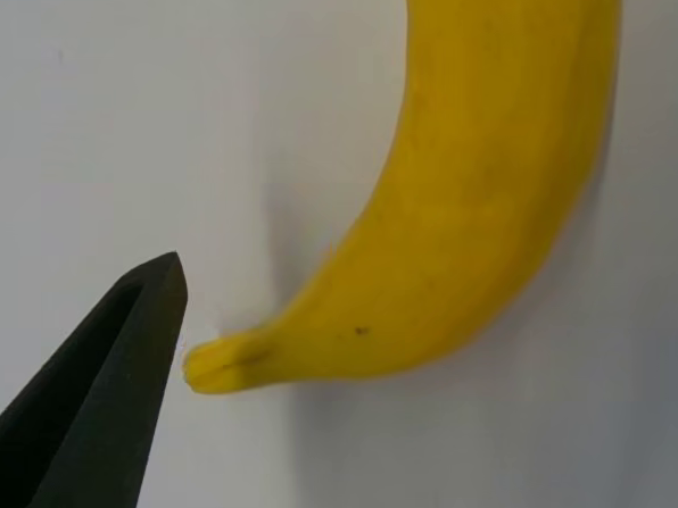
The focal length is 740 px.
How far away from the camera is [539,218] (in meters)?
0.137

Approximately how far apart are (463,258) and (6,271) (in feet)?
0.449

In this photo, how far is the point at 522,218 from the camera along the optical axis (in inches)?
5.29

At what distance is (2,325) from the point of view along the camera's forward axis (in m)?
0.219

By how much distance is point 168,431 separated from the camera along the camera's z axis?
0.217 metres

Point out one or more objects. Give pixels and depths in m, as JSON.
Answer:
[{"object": "banana", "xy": [497, 119], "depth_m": 0.128}]

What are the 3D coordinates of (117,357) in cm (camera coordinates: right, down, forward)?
(-2.8, 1.3, 9.6)

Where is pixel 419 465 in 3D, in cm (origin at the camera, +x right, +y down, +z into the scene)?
(2.2, 5.8, 19.9)

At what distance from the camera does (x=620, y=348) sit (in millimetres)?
172

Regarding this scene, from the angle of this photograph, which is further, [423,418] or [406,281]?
[423,418]

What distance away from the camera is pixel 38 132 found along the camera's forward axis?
0.637 feet

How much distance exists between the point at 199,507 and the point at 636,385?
0.134 meters

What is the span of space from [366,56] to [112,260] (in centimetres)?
8.8

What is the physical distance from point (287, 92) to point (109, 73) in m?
0.045

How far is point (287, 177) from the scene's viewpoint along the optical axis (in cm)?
18.1

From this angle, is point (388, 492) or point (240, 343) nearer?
point (240, 343)

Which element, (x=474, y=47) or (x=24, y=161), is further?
(x=24, y=161)

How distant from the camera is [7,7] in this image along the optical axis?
0.606ft
